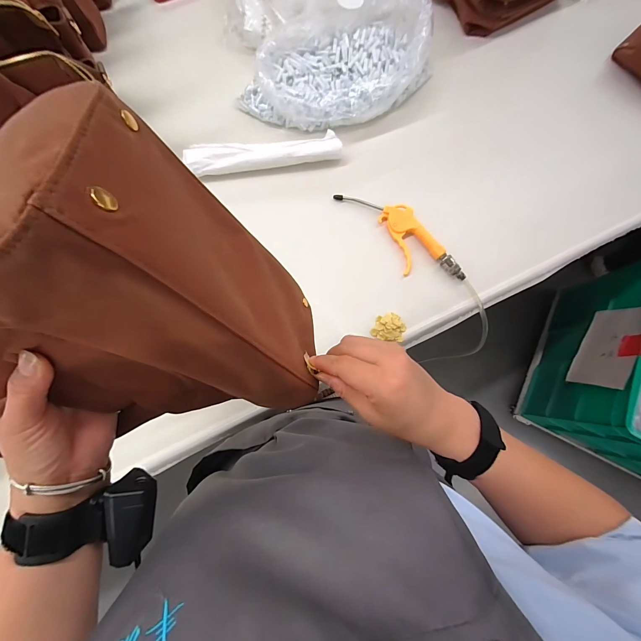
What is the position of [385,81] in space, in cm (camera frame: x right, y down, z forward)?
(12.1, -44.7, 56.7)

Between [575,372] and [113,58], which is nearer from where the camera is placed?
[113,58]

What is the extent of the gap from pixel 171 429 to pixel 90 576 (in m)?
0.294

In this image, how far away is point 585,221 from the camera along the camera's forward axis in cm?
63.0

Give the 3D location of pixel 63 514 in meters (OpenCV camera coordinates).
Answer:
(-0.194, 0.147, 0.230)

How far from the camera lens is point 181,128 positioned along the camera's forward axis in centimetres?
60.1

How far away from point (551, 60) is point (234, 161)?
780 millimetres

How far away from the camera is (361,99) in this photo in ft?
1.871

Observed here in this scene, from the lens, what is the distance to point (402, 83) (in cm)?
57.2

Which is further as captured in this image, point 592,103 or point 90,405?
point 592,103

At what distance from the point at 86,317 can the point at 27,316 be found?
0.082ft

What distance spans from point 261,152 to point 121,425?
0.510m

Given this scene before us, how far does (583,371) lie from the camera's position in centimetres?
101.2

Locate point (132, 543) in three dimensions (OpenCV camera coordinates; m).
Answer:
(-0.153, 0.182, 0.247)

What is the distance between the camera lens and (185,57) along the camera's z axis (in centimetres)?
64.4

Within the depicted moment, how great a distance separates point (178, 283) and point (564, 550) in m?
0.362

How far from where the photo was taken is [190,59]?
0.643 m

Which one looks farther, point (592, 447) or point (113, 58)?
point (592, 447)

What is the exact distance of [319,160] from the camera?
1.938ft

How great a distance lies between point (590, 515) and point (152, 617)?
0.332m

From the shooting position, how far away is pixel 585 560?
23.4 cm

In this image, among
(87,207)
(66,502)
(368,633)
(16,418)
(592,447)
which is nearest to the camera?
(87,207)

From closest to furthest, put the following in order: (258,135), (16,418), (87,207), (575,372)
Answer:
1. (87,207)
2. (16,418)
3. (258,135)
4. (575,372)
